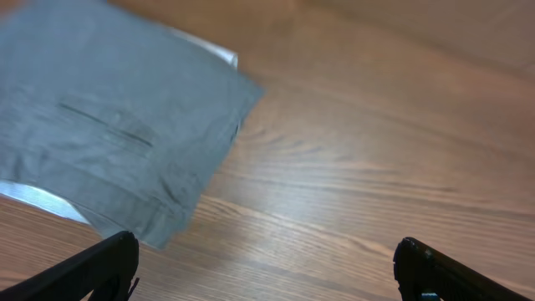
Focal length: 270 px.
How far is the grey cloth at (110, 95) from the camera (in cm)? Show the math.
True size ≈ 24.7 cm
Endpoints: (56, 194), (151, 22)
Size in the image = √((151 − 56)² + (194 − 22)²) = 196 px
Distance = focal length × true size / size in the image = 270 × 24.7 / 196 = 34.0 cm
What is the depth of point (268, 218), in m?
0.40
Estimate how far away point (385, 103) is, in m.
0.47
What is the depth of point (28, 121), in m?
0.32
